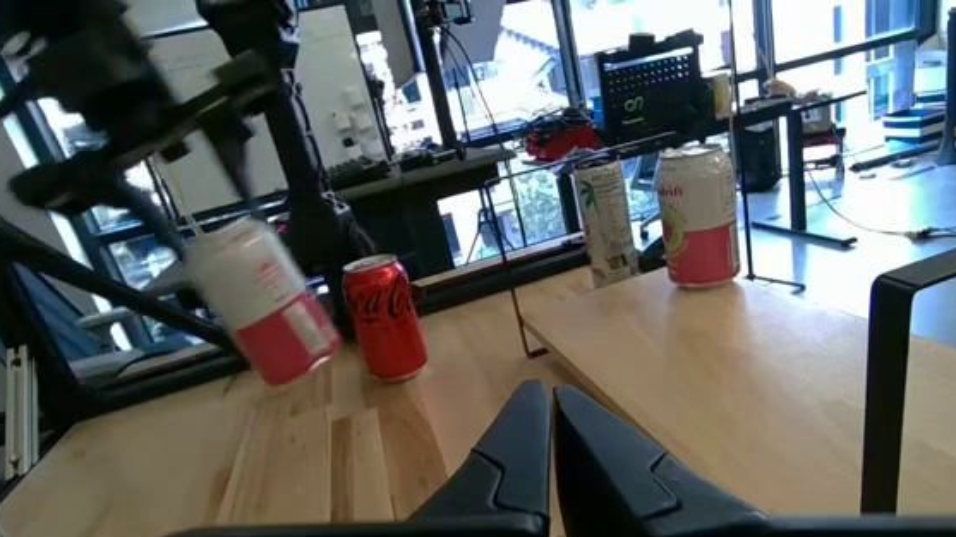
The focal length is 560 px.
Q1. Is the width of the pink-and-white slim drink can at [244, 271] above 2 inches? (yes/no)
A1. Yes

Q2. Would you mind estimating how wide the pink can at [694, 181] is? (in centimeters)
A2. Maybe 6.1 centimeters.

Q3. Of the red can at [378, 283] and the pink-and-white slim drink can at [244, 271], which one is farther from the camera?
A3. It would be the red can.

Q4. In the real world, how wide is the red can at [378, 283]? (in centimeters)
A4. Close to 5.9 centimeters.

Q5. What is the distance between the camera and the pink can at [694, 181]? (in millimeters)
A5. The depth is 471 millimeters.

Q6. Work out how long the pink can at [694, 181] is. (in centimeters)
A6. Roughly 12.2 centimeters at its longest.

